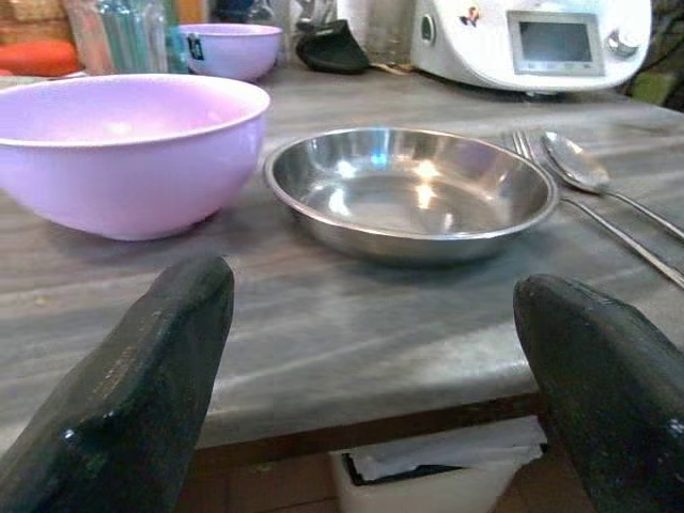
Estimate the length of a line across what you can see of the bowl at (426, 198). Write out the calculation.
True size ≈ 14.0 cm
Edge pixels: (269, 185), (552, 209)
Size in pixels = √((552 - 269)² + (209 - 185)²) = 284 px
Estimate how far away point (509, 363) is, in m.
0.163
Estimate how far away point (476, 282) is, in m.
0.203
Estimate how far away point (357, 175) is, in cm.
27.7
